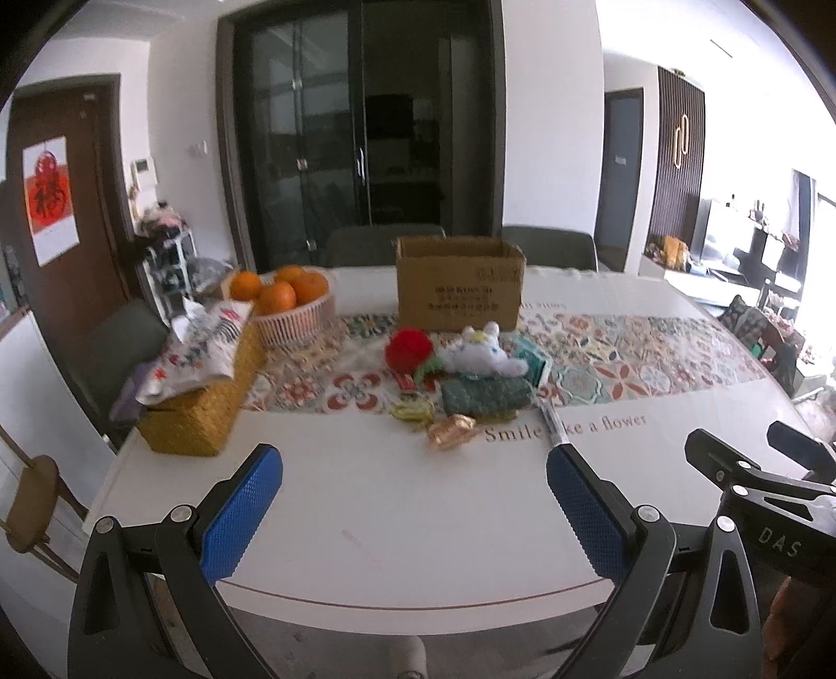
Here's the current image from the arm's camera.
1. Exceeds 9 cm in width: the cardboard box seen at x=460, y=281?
yes
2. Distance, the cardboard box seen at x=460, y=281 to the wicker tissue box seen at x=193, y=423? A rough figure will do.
48 cm
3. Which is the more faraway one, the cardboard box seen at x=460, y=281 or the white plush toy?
the cardboard box
